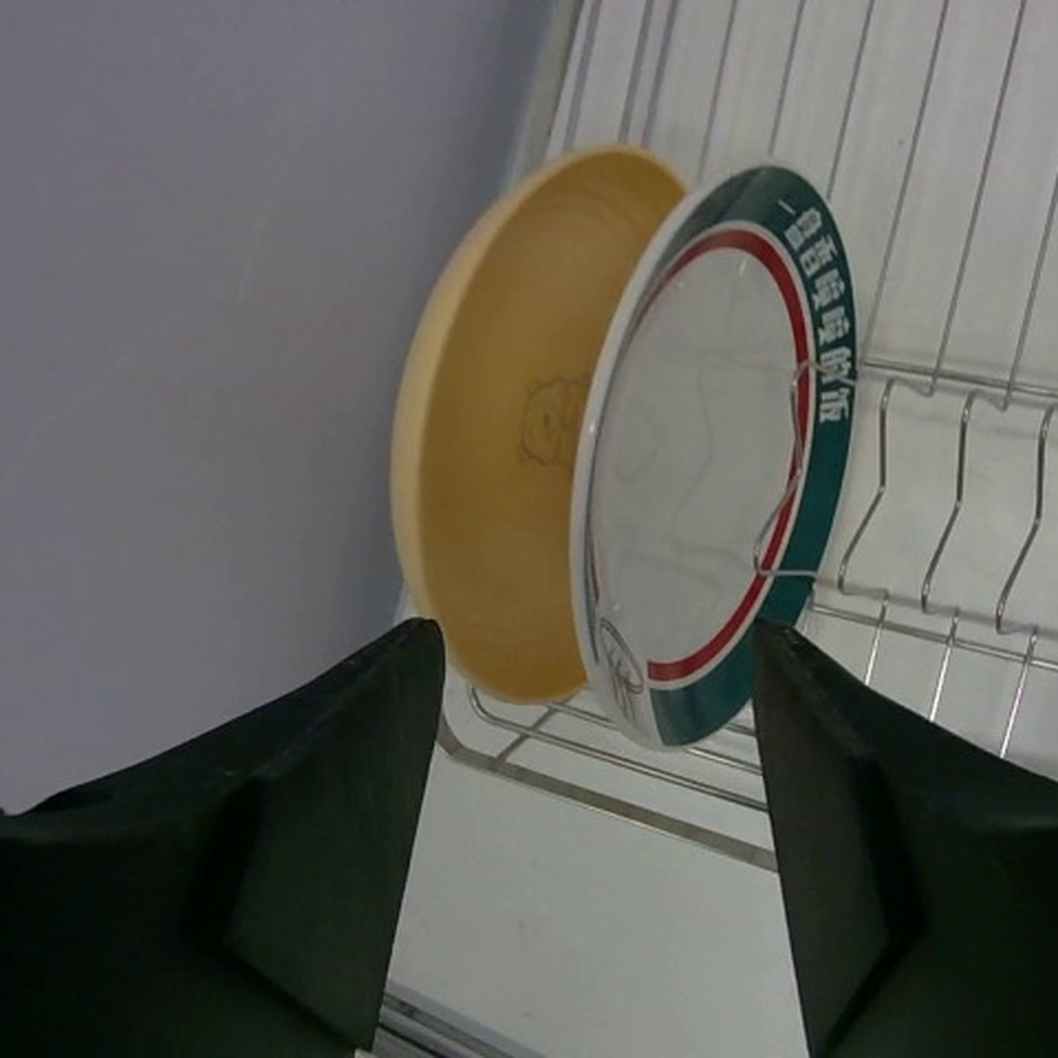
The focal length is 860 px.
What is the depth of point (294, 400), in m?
0.383
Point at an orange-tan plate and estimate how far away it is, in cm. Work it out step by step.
Location: (494, 441)
Edges: (464, 675), (567, 156)
Span in pixels = √((567 − 464)² + (675 − 156)²) = 529 px
Physical span ≈ 16.0 cm
Distance from the camera = focal length × physical span ÷ span in pixels = 860 × 16.0 ÷ 529 = 26.0 cm
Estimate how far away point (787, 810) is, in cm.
11.5
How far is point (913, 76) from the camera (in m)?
0.378
